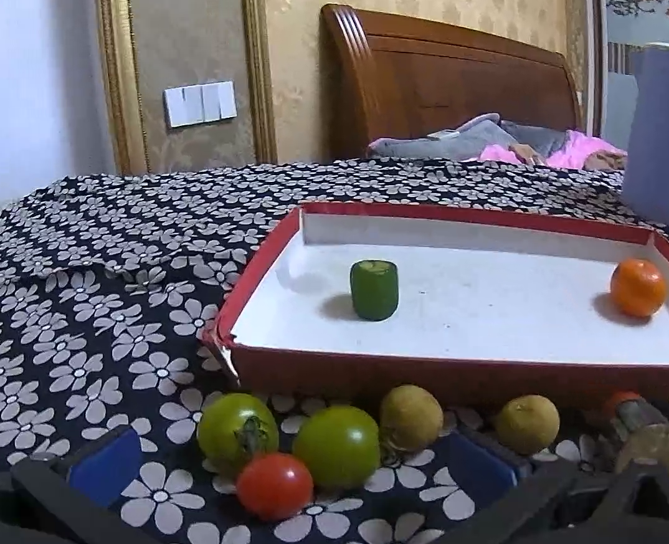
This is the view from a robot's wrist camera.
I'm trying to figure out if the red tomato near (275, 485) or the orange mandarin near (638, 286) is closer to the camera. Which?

The red tomato.

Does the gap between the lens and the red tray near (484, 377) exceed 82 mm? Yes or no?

Yes.

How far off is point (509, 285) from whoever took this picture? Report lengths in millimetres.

313 mm.

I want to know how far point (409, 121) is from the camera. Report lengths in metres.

1.340 m.

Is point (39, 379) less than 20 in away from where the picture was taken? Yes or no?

Yes.

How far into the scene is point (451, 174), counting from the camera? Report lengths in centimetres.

60.8 cm.

